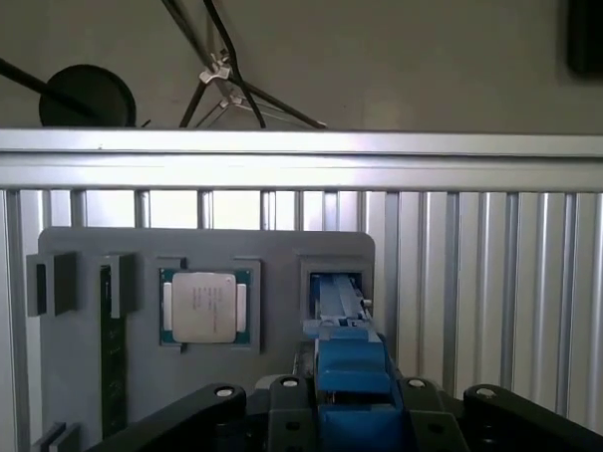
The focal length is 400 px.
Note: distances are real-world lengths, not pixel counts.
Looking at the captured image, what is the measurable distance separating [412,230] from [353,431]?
0.592ft

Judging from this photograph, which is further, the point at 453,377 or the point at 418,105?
the point at 418,105

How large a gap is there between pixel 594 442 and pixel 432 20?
1.22m

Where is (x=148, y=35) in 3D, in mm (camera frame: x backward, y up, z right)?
(-1049, 502, -403)

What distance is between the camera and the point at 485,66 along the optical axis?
3.603 feet

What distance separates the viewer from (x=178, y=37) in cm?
105.2

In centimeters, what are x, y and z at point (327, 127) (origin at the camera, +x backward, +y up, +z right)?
(-107.0, 26.4, 7.0)

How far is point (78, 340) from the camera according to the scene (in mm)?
233

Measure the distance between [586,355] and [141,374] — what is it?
0.30 meters

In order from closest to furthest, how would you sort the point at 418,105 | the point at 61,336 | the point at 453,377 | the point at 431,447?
1. the point at 431,447
2. the point at 61,336
3. the point at 453,377
4. the point at 418,105

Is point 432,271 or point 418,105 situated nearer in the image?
point 432,271

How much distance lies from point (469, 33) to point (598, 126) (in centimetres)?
45.4

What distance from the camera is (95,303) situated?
0.23 m

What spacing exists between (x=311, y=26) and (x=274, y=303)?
1022 mm

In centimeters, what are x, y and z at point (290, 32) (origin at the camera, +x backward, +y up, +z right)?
(-107.2, 52.2, -2.9)

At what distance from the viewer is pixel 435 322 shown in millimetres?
260

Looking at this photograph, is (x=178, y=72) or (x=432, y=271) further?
(x=178, y=72)

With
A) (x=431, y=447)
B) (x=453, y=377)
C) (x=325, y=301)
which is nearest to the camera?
(x=431, y=447)

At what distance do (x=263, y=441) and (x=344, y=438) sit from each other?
0.02m

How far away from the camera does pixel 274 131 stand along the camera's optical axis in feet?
0.85

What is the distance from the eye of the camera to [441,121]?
1.09m

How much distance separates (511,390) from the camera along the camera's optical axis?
26.1 cm

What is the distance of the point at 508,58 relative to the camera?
1102 millimetres
